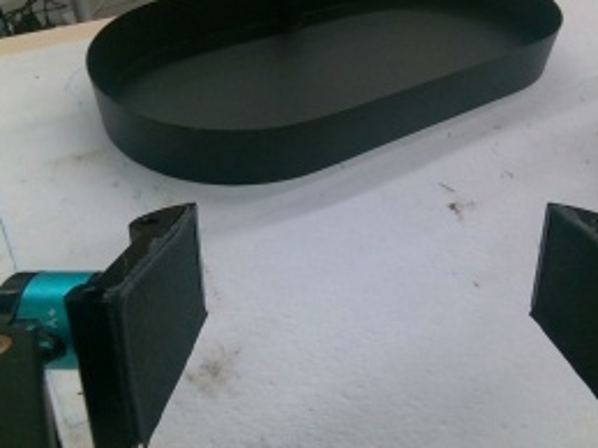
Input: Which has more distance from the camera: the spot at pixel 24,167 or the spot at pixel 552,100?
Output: spot at pixel 552,100
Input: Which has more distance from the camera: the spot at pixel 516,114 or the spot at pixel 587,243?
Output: spot at pixel 516,114
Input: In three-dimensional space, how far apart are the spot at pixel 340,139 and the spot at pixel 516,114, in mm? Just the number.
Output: 116
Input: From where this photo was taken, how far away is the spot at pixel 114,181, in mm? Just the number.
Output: 232
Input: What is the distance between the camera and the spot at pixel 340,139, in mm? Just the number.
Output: 234
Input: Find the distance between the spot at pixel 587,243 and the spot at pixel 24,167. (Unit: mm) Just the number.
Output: 236
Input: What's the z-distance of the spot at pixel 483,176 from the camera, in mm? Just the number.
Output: 239
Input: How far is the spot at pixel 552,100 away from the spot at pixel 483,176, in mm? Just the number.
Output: 95
